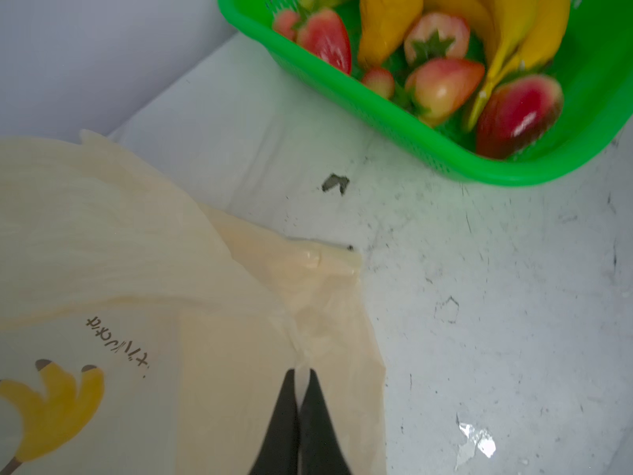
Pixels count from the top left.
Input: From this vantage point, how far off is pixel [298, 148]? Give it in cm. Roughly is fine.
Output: 33cm
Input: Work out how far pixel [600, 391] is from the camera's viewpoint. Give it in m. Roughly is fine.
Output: 0.23m
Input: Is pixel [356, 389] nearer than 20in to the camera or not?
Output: yes
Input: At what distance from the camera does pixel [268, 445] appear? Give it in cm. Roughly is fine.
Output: 6cm
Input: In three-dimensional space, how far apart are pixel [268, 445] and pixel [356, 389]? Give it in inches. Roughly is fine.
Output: 9in
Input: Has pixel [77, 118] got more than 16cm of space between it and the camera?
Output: yes
